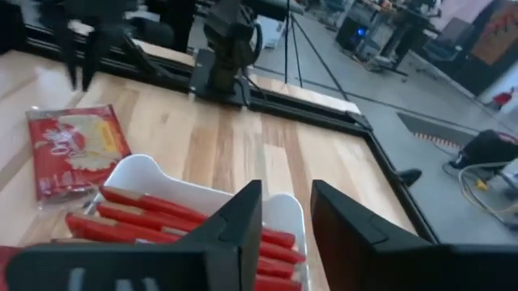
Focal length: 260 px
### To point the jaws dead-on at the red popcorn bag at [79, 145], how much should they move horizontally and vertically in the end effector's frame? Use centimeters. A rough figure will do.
left: 26 cm; down: 6 cm

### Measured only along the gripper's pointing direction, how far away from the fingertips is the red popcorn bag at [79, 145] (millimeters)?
232 mm

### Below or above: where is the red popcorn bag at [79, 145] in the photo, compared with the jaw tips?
above

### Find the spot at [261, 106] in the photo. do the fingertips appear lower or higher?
lower

